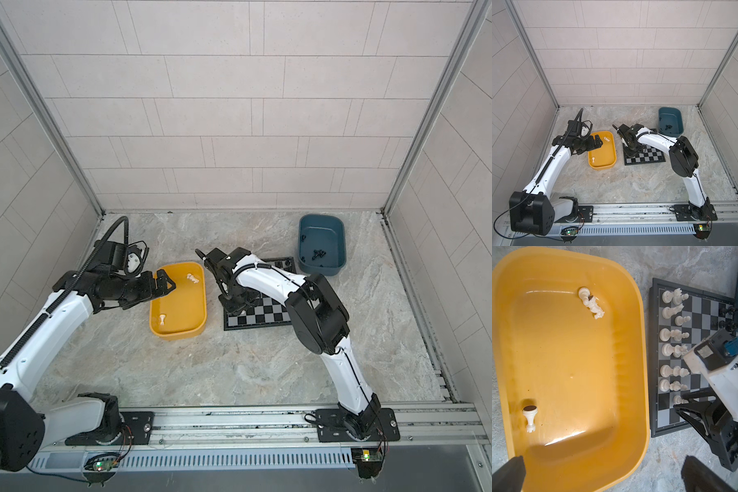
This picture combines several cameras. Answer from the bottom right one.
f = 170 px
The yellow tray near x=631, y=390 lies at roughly 24.2 centimetres from the camera.
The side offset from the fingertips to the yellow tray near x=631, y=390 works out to 4.3 centimetres to the right.
